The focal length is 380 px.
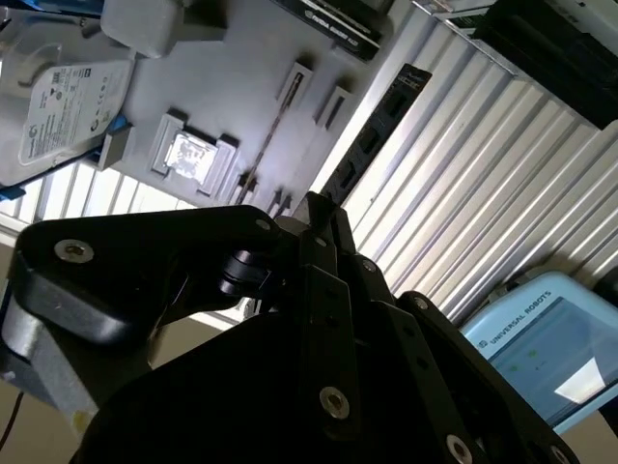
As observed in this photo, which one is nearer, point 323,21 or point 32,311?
point 32,311

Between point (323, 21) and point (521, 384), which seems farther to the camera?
point (521, 384)

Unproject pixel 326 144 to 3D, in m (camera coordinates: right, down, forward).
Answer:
(0.016, -0.075, 0.330)

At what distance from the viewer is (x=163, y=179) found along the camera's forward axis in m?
0.34

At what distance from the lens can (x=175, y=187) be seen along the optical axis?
1.126 feet

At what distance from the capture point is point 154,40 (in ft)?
0.56

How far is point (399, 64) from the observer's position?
12.12 inches

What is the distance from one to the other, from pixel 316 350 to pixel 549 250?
1.330 ft

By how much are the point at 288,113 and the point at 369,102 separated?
69 mm

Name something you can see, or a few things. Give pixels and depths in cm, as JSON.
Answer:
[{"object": "ram", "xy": [271, 131], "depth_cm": 32.3}]

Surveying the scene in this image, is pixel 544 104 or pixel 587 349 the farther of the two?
pixel 587 349

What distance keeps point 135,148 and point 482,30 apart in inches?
10.87

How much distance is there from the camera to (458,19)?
255mm

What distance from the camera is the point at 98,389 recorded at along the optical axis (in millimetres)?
61

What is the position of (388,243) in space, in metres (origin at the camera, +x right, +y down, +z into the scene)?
(0.081, 0.012, 0.385)

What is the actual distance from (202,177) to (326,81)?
132 mm

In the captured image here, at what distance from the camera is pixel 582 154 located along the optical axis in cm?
34.4

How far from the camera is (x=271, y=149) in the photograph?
33.0cm
